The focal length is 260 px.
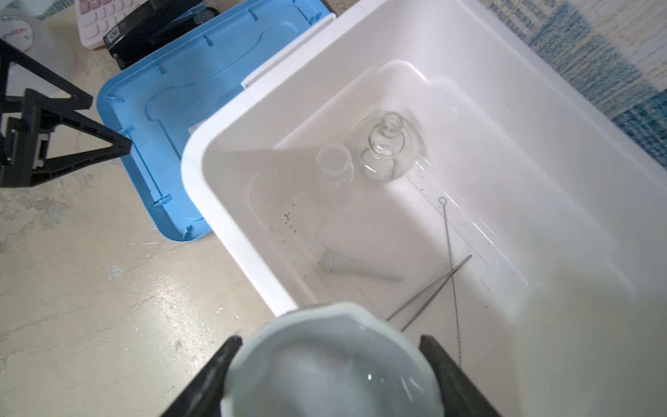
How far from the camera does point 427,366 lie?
80 mm

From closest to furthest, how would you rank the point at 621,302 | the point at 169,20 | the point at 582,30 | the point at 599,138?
the point at 599,138, the point at 621,302, the point at 582,30, the point at 169,20

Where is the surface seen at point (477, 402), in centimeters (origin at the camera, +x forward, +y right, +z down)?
(6.6, 3.6, 4.6)

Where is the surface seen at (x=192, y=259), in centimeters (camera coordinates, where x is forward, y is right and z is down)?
(31.8, -17.4, 5.9)

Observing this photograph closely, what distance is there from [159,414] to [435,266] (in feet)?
1.148

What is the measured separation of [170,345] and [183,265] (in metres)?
0.085

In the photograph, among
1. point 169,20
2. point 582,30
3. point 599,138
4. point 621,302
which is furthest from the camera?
point 169,20

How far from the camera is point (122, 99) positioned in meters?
0.354

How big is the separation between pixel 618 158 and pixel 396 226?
197 mm

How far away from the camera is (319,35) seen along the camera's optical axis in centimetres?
18.1

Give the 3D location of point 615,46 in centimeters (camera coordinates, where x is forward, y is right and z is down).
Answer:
(27.1, 29.2, -15.7)

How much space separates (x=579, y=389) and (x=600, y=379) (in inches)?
0.63

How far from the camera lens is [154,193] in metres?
0.327

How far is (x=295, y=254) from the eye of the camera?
322 mm

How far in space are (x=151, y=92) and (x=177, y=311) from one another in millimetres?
277

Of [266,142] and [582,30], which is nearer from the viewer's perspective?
[266,142]

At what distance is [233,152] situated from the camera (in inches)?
7.32

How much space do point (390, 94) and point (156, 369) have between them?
0.389m

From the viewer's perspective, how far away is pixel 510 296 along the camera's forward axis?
31.3 cm

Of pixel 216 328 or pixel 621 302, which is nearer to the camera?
pixel 621 302

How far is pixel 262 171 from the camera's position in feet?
0.758

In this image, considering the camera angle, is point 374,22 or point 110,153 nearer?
point 374,22

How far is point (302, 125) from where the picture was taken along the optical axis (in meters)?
0.225
